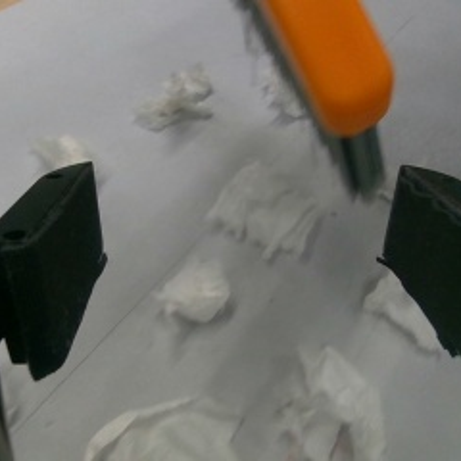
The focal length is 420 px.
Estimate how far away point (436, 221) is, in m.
0.092
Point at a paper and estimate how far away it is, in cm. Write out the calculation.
Location: (177, 431)
Edges: (102, 429), (235, 429)
Span in pixels = 235 - 102 = 133 px
True span ~ 5.1 cm
Distance from the camera = focal length * true span / span in pixels = 420 * 5.1 / 133 = 16.1 cm
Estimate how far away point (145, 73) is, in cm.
30.3
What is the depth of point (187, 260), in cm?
20.6
